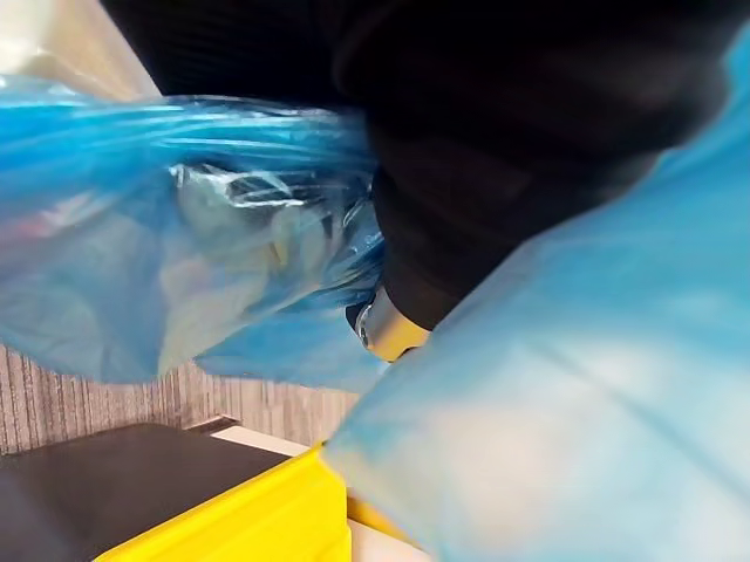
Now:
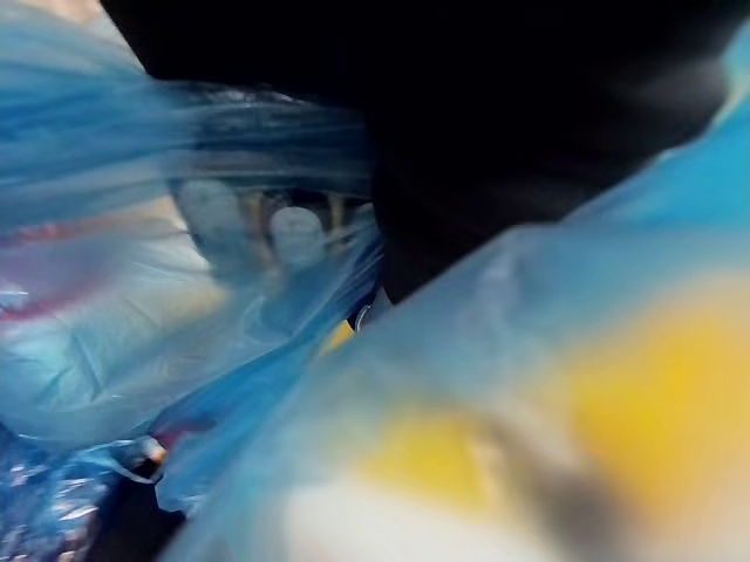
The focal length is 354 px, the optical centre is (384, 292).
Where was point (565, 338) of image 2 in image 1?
out of view
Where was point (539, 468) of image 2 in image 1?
out of view
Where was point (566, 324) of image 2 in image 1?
out of view
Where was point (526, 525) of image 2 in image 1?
out of view
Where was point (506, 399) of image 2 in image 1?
out of view
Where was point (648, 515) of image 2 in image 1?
out of view
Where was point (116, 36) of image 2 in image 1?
out of view
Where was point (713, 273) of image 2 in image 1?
out of view
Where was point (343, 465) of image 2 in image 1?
out of view
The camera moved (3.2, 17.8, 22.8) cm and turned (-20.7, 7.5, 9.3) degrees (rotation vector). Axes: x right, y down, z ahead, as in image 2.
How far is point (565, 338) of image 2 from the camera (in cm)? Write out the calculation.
In image 1: out of view, so can't triangulate
Depth: about 7.3 cm
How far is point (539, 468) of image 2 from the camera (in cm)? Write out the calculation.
In image 1: out of view, so can't triangulate
Depth: about 6.9 cm
